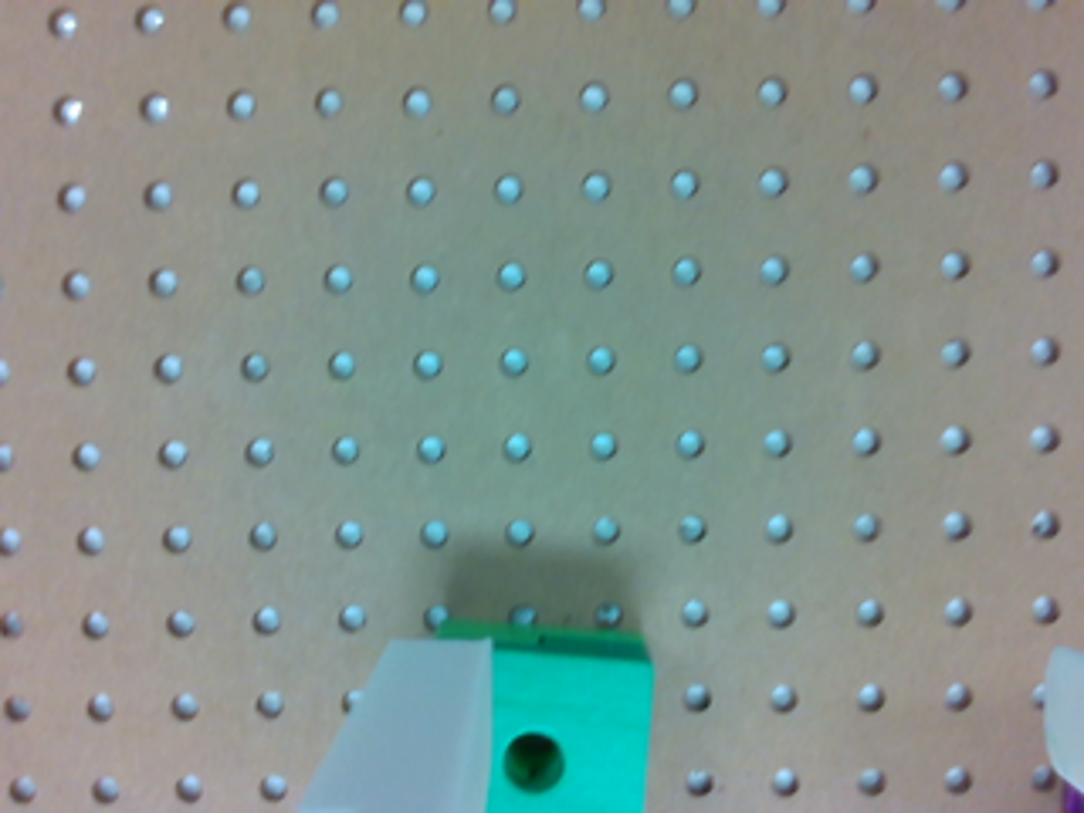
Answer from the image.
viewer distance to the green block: 276 mm.
